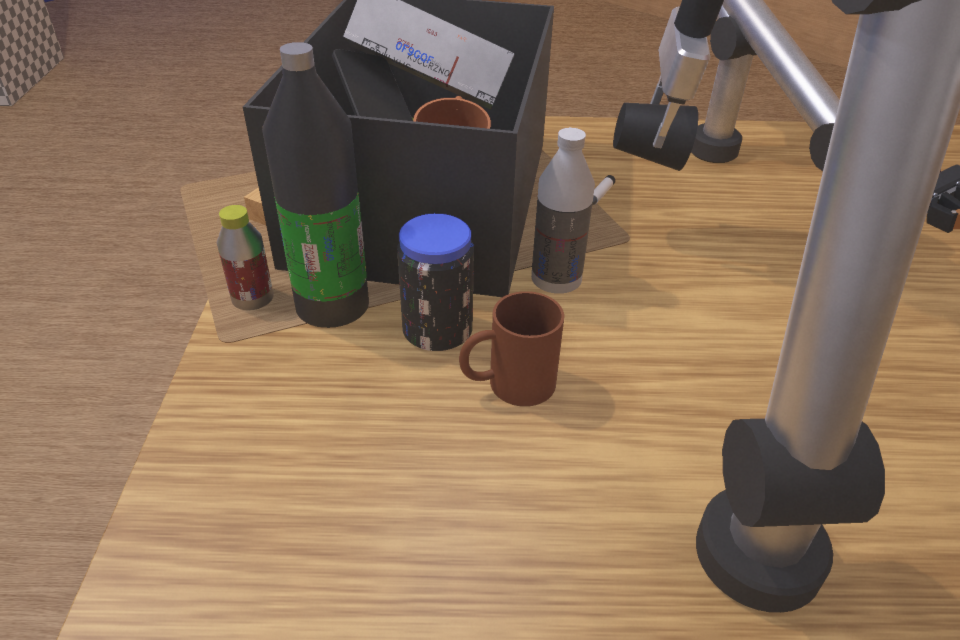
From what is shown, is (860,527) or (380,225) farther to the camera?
(380,225)

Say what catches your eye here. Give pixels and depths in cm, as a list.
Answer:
- mug [518, 355]: 74.3 cm
- jar [436, 281]: 77.8 cm

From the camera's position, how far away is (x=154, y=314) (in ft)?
6.172

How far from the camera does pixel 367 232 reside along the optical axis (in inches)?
35.20

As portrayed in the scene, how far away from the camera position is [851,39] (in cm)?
308.8

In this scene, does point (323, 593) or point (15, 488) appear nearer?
point (323, 593)

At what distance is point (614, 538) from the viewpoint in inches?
26.42

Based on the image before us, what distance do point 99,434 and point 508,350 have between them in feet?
3.945

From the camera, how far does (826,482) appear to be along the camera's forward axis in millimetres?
540

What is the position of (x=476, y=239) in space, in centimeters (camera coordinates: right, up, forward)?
(-0.4, 9.4, 87.4)

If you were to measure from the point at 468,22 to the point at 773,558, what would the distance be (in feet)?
2.774

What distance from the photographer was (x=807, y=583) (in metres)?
0.603

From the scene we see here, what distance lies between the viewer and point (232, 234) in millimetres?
836

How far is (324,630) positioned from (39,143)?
8.225 feet

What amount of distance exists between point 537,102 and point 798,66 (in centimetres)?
34.2

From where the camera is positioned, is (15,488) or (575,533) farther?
(15,488)

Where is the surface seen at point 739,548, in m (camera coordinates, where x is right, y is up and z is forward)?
(0.216, -0.190, 0.626)

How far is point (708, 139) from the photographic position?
1.175m
